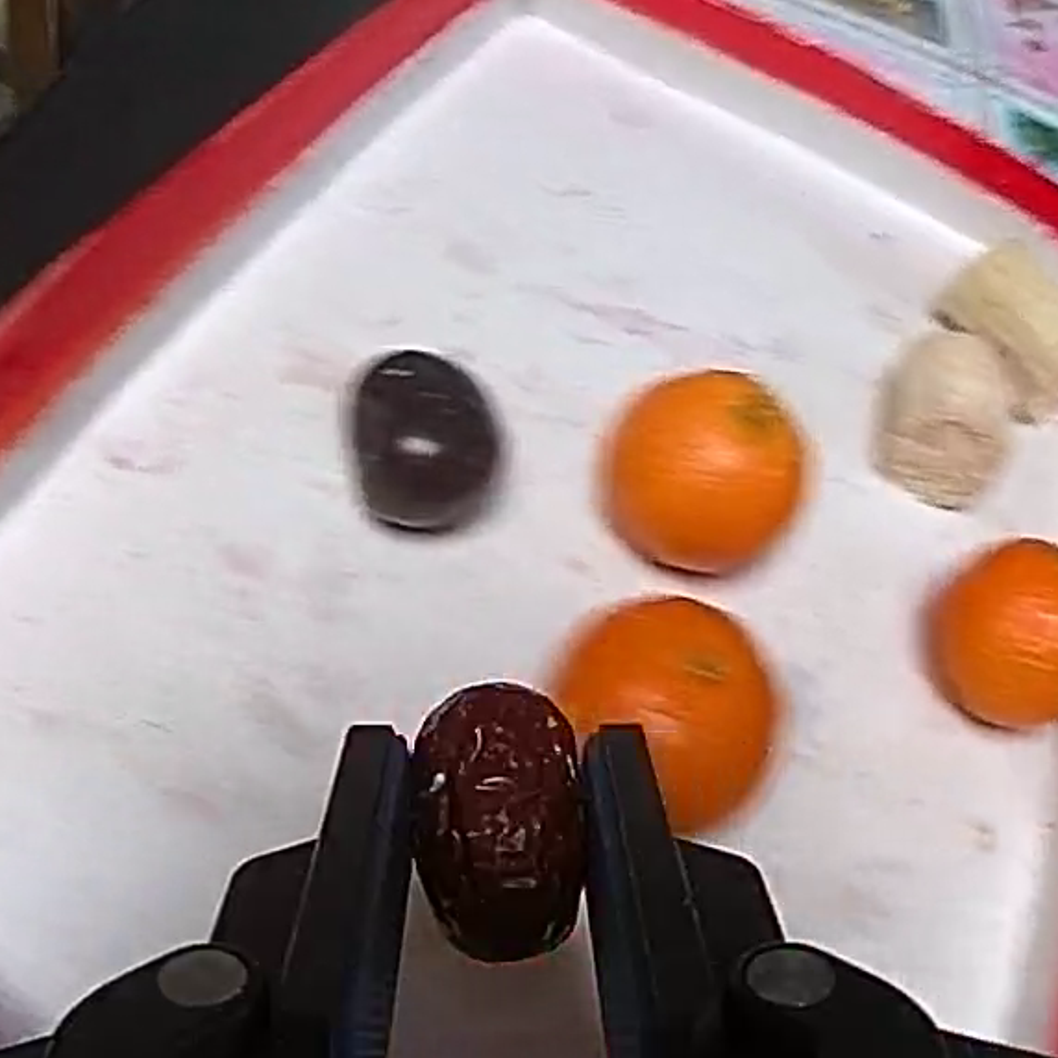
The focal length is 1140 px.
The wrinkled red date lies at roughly 112 mm from the camera.
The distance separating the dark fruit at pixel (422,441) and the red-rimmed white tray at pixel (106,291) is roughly 62 mm.
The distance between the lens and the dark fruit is 183 mm.
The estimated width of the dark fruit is 25 mm.
